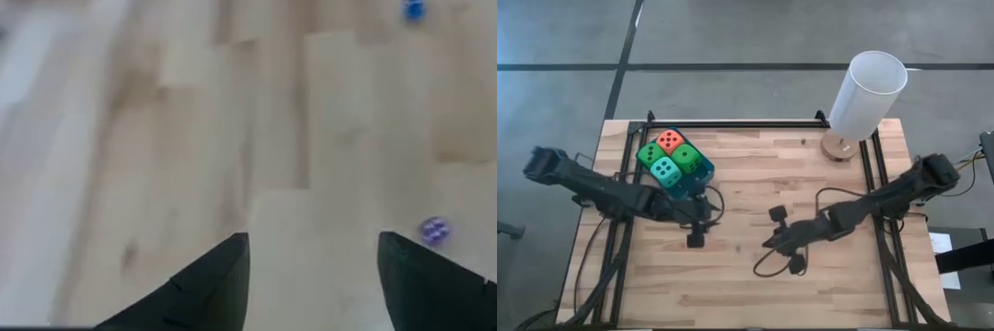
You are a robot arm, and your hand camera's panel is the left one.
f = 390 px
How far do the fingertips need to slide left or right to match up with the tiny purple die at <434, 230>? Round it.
right by 8 cm
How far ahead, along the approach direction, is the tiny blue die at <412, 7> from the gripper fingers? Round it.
26 cm
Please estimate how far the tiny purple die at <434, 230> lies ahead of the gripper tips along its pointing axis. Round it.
12 cm
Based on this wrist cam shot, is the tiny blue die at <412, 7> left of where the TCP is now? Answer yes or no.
no
